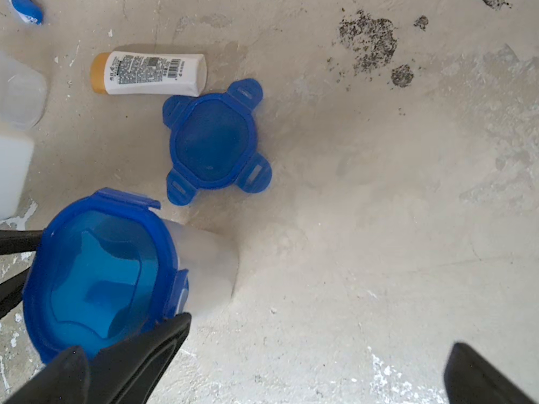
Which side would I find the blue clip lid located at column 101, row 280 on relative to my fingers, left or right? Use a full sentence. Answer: The blue clip lid located at column 101, row 280 lies to the gripper's left.
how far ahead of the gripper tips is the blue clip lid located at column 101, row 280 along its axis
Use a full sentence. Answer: Along the tool axis, the blue clip lid located at column 101, row 280 sits beyond the tool tip by 3.0in.
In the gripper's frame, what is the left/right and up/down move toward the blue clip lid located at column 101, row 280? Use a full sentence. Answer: In the end effector's frame, pointing the fingers straight at the blue clip lid located at column 101, row 280 calls for a shift of 3.3in left and 1.8in down.
